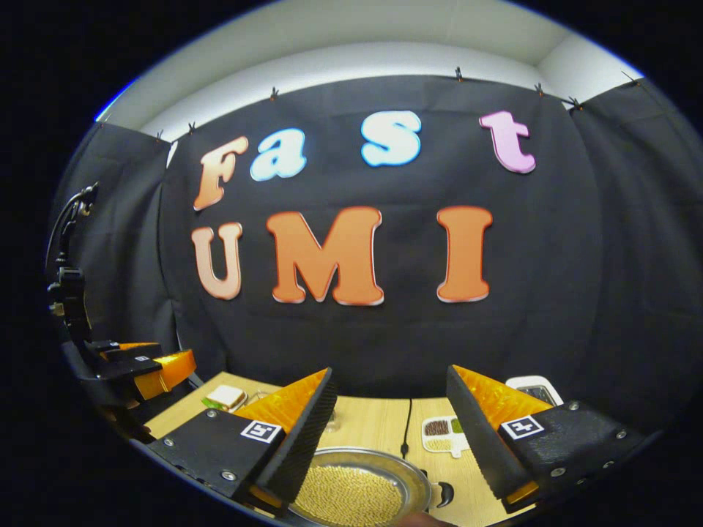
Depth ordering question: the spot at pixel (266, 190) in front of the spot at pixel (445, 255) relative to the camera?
No.
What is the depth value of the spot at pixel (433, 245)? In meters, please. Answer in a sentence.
The image puts the spot at pixel (433, 245) at a depth of 0.523 metres.
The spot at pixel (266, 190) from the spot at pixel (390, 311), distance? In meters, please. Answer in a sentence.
From the spot at pixel (266, 190) to the spot at pixel (390, 311) it is 0.498 metres.
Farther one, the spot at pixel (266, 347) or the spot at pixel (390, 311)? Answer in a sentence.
In terms of distance to the camera, between the spot at pixel (266, 347) and the spot at pixel (390, 311) the larger belongs to the spot at pixel (266, 347).
